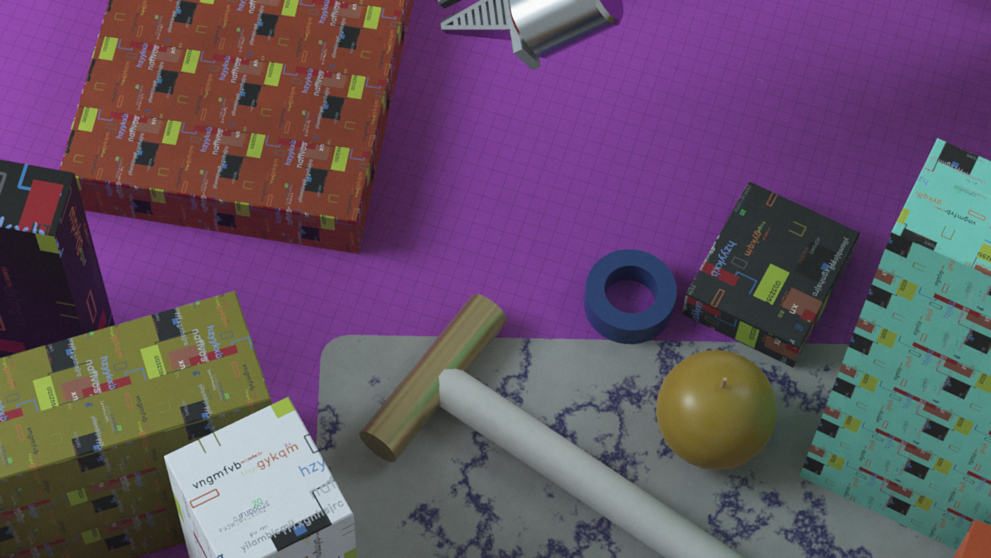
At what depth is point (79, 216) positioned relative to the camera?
1.233 metres

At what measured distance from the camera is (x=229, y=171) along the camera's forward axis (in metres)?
1.377

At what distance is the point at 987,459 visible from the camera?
3.988 feet

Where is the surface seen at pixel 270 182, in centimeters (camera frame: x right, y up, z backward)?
(-13.4, 5.8, -137.5)

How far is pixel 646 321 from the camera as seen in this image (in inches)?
53.71

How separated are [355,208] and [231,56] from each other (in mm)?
132

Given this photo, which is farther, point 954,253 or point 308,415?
point 308,415

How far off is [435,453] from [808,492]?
0.218m

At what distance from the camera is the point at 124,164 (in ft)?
4.520

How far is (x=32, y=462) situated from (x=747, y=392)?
400mm

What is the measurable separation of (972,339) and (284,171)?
17.73 inches

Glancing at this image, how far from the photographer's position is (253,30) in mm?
1424

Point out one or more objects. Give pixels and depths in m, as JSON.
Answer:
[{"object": "box", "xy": [770, 274], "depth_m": 1.369}, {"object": "hammer", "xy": [522, 436], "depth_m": 1.322}]

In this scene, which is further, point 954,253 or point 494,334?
point 494,334

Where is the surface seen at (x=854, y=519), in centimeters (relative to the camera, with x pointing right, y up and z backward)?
(20.7, -13.9, -133.1)

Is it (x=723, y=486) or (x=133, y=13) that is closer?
(x=723, y=486)

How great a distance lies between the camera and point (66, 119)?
1439 millimetres

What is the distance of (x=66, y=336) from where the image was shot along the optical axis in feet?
4.255
